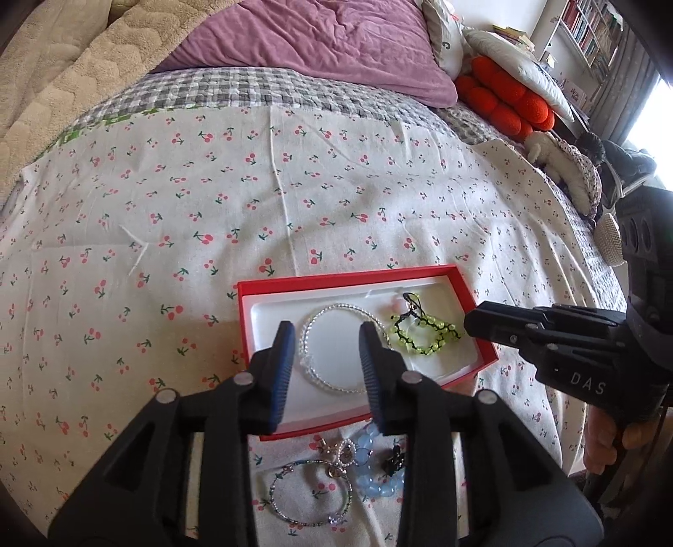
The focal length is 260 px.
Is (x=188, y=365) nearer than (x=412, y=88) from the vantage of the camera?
Yes

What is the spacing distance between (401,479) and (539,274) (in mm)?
378

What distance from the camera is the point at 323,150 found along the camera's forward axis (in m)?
0.32

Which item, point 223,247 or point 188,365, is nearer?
point 188,365

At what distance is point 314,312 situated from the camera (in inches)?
6.70

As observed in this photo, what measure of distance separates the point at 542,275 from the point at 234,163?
0.50m

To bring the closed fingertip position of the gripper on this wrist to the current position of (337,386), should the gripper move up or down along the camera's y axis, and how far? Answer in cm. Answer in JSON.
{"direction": "down", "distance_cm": 4.0}

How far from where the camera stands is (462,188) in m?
0.36

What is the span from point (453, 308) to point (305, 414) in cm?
14.7

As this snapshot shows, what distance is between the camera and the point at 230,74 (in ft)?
1.08

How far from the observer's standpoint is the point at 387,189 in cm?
29.8

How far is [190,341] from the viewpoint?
0.16m

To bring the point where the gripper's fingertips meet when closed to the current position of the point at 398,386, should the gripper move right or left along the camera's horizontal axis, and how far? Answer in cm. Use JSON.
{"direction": "right", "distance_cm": 2.4}

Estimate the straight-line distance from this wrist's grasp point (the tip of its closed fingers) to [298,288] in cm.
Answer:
4.5

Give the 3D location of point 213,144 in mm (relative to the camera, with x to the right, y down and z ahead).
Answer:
(-135, -146, 269)

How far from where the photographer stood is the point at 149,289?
0.17 m

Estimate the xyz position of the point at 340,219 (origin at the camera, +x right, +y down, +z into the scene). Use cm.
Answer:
(1.6, -4.7, 26.2)

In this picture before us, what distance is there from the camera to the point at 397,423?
65 millimetres

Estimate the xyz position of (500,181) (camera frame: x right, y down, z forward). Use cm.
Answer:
(36.3, -17.4, 42.8)

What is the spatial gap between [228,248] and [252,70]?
1.222 ft

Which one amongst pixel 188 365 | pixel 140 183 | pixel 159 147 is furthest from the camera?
pixel 159 147

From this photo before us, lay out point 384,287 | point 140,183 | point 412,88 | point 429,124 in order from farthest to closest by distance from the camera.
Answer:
1. point 412,88
2. point 429,124
3. point 140,183
4. point 384,287

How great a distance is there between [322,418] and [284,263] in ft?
0.44

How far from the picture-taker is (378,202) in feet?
0.92

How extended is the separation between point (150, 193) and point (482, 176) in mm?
538

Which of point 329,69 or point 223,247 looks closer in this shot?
point 223,247

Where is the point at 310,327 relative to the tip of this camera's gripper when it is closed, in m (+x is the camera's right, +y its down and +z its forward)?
(-0.009, 0.005, 0.034)
